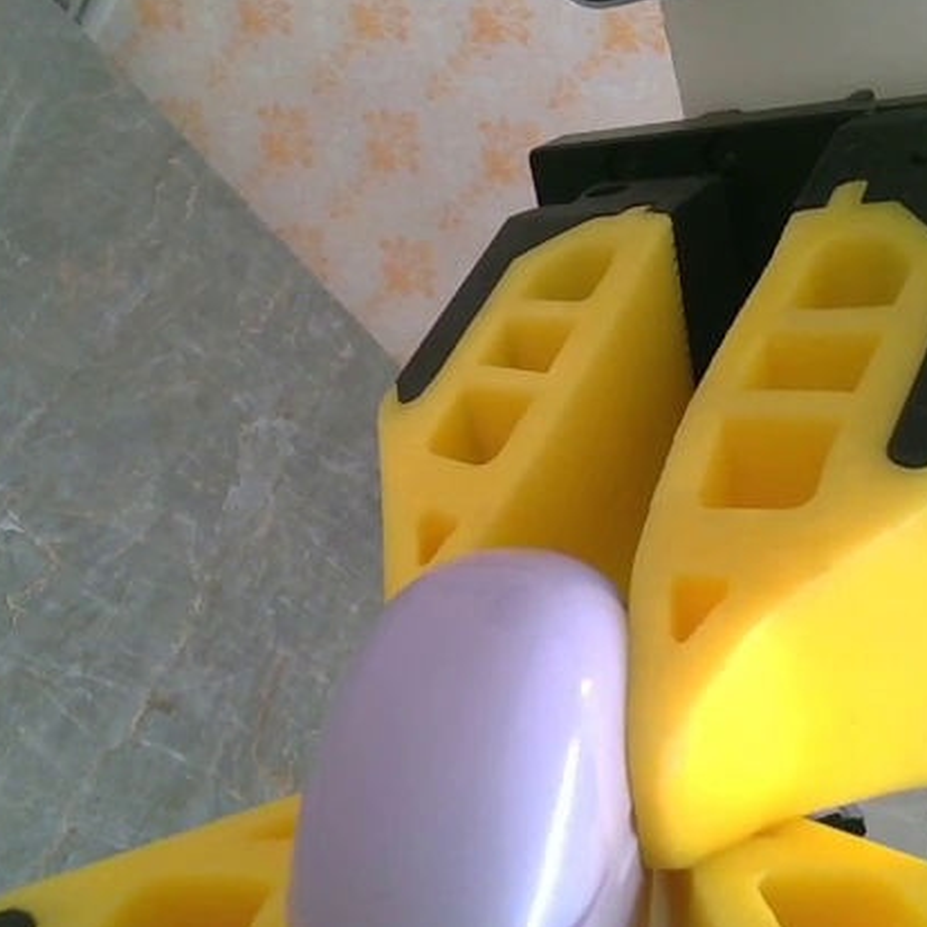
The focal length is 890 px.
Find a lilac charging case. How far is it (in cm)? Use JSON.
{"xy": [467, 883], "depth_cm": 5.6}
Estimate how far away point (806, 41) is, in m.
0.12
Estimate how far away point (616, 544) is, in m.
0.10
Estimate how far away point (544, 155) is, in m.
0.13
